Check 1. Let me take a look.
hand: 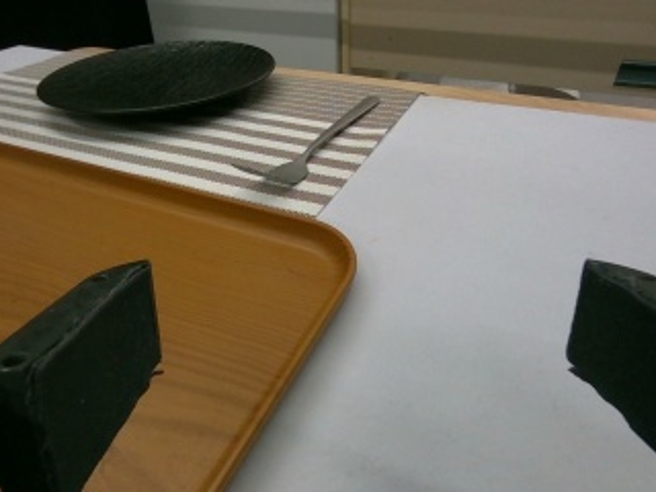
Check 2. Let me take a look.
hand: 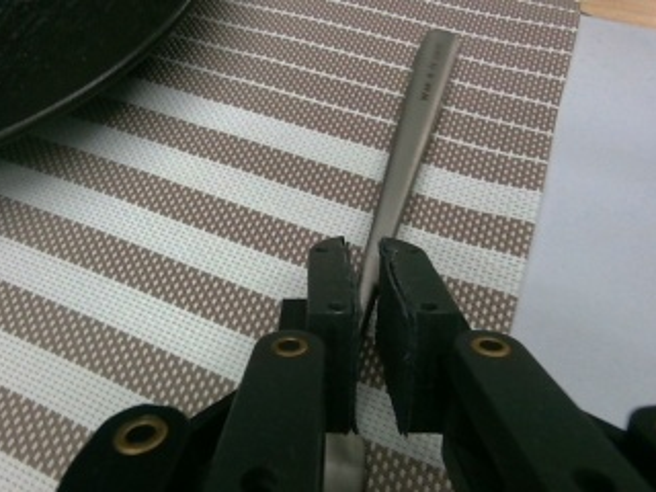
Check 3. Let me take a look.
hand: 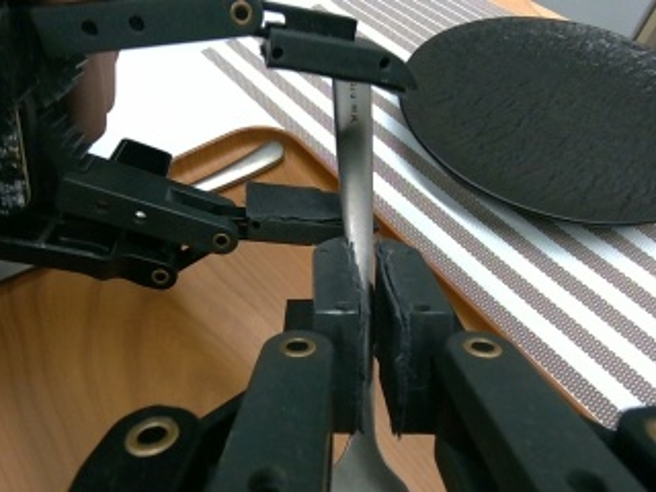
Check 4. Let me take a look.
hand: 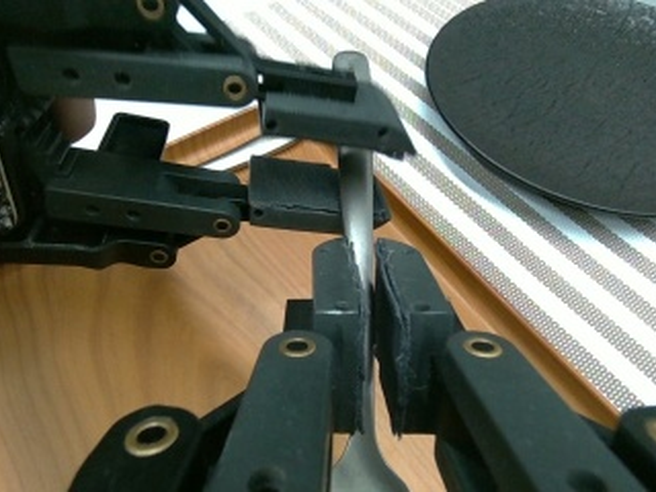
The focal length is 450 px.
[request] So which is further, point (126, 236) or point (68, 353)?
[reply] point (68, 353)
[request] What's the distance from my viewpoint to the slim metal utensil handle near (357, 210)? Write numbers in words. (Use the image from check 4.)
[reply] twelve centimetres
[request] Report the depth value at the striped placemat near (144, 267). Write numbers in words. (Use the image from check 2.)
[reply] twelve centimetres
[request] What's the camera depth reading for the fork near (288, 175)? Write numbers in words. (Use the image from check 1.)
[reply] twenty-eight centimetres
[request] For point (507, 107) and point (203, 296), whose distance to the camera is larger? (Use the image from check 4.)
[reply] point (507, 107)
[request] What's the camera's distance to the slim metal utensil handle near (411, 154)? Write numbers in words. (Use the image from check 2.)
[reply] thirteen centimetres
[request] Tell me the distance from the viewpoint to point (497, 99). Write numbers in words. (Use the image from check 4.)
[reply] twenty-eight centimetres
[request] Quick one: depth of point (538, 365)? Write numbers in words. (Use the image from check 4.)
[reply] twenty centimetres
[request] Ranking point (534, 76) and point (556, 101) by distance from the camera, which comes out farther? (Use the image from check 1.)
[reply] point (534, 76)
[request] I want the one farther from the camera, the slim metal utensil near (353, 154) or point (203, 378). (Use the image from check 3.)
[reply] point (203, 378)
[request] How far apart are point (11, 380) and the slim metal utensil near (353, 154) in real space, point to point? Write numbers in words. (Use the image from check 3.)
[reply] nineteen centimetres
